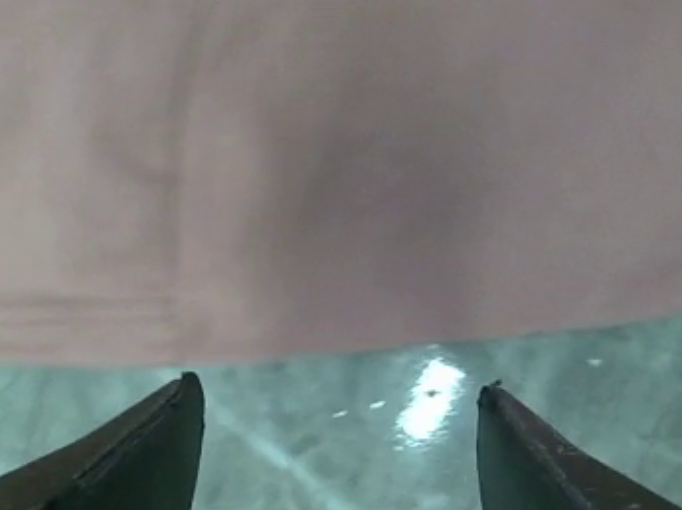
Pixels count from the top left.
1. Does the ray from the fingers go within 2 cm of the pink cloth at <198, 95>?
No.
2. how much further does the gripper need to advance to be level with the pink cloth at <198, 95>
Approximately 7.8 cm.
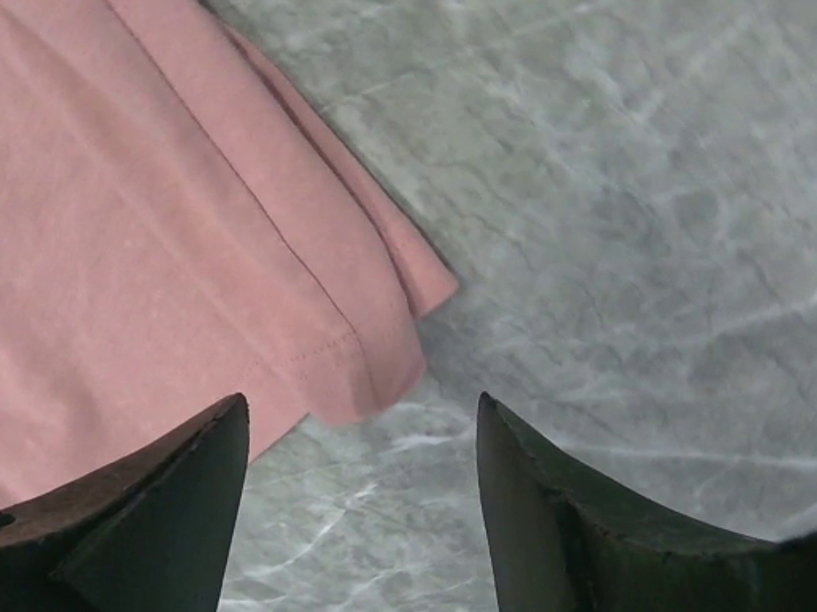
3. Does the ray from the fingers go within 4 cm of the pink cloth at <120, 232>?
No.
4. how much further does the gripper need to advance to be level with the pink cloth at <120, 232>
Approximately 6.9 cm.
